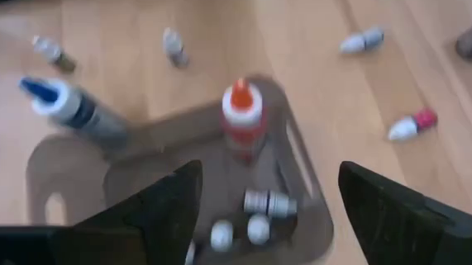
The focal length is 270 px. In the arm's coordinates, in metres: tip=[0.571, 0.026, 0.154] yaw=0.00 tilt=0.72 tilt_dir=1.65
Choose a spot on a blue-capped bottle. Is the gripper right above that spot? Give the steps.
Blue-capped bottle: at (73, 107)
Going straight down, the gripper lands at: (269, 211)
Gap right in the picture ≈ -0.145 m
Gap up in the picture ≈ 0.069 m
Picture right, in the arm's axes = (cos(yaw), sin(yaw)) = (cos(0.00), sin(0.00)) = (1.000, 0.000)
Picture up, in the arm's axes = (-sin(yaw), cos(yaw)) = (0.000, 1.000)
Move = gap right × picture right + gap up × picture up = -0.145 × (1.000, 0.000) + 0.069 × (0.000, 1.000) = (-0.145, 0.069) m
Target = tip + move = (0.571, 0.026) + (-0.145, 0.069) = (0.426, 0.095) m
Length of the move = √((-0.145)² + 0.069²) = 0.161 m
Lined up (within 0.02 m)? 0.161 ≥ 0.02, so no
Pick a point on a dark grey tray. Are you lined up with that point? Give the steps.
Dark grey tray: at (307, 182)
Going straight down, the gripper lands at: (269, 211)
Gap right in the picture ≈ 0.039 m
Gap up in the picture ≈ 0.029 m
Picture right, in the arm's axes = (cos(yaw), sin(yaw)) = (cos(0.00), sin(0.00)) = (1.000, 0.000)
Picture up, in the arm's axes = (-sin(yaw), cos(yaw)) = (0.000, 1.000)
Move = gap right × picture right + gap up × picture up = 0.039 × (1.000, 0.000) + 0.029 × (0.000, 1.000) = (0.039, 0.029) m
Target = tip + move = (0.571, 0.026) + (0.039, 0.029) = (0.610, 0.055) m
Length of the move = √(0.039² + 0.029²) = 0.049 m
Lined up (within 0.02 m)? 0.049 ≥ 0.02, so no
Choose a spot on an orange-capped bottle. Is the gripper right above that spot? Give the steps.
Orange-capped bottle: at (244, 124)
Going straight down, the gripper lands at: (269, 211)
Gap right in the picture ≈ -0.015 m
Gap up in the picture ≈ 0.050 m
Picture right, in the arm's axes = (cos(yaw), sin(yaw)) = (cos(0.00), sin(0.00)) = (1.000, 0.000)
Picture up, in the arm's axes = (-sin(yaw), cos(yaw)) = (0.000, 1.000)
Move = gap right × picture right + gap up × picture up = -0.015 × (1.000, 0.000) + 0.050 × (0.000, 1.000) = (-0.015, 0.050) m
Target = tip + move = (0.571, 0.026) + (-0.015, 0.050) = (0.556, 0.076) m
Length of the move = √((-0.015)² + 0.050²) = 0.052 m
Lined up (within 0.02 m)? 0.052 ≥ 0.02, so no
